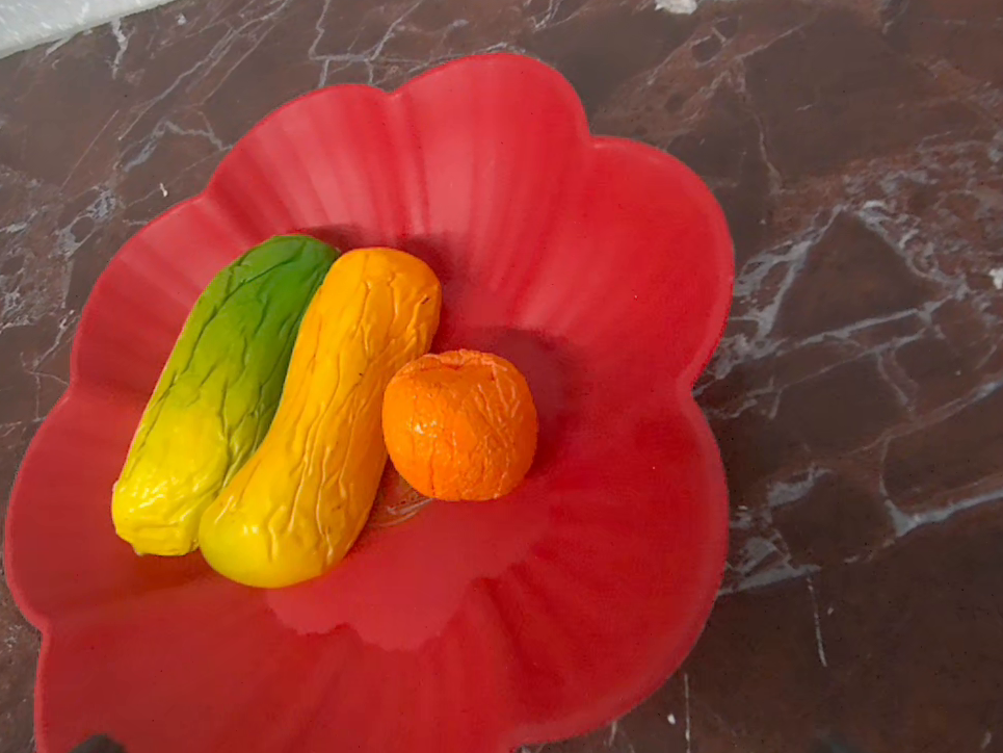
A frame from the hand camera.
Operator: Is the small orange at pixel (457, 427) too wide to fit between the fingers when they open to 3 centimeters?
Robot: yep
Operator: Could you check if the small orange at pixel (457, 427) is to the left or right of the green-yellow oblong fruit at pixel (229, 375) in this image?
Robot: right
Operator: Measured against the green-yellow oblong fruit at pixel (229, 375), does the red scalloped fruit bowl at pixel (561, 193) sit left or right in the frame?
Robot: right
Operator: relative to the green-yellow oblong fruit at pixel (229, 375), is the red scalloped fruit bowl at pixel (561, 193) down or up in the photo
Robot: up
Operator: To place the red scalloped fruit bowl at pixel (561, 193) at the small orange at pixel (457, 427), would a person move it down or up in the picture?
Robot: down
